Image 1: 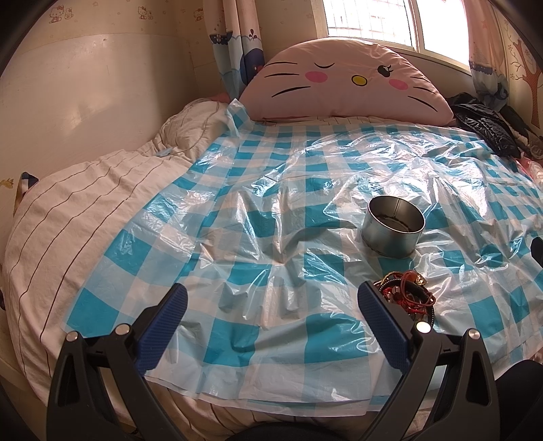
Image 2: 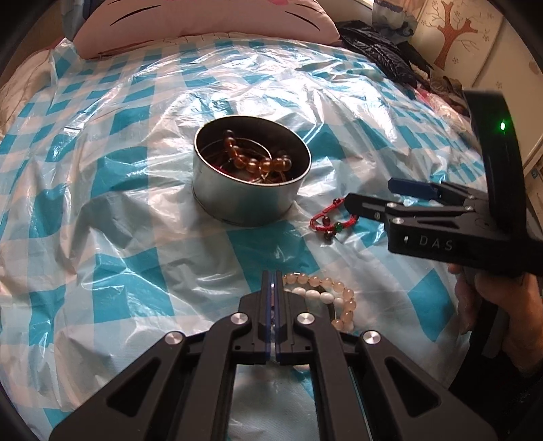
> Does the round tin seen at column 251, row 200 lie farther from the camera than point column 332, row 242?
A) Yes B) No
B) No
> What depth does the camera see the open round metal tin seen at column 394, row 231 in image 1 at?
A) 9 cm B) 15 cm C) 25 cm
C) 25 cm
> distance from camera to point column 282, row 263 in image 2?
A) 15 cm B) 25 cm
A) 15 cm
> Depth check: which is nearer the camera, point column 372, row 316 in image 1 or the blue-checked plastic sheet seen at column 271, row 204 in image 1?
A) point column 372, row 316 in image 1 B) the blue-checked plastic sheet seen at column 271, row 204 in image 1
A) point column 372, row 316 in image 1
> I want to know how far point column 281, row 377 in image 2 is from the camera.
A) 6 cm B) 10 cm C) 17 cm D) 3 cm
B) 10 cm
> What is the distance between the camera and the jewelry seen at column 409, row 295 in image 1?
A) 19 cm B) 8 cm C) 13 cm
A) 19 cm
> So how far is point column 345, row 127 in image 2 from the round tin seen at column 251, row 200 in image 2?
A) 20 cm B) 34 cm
A) 20 cm
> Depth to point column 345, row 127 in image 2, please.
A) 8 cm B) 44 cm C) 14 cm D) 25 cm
D) 25 cm
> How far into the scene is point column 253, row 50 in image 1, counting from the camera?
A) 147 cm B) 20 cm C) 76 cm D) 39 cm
C) 76 cm
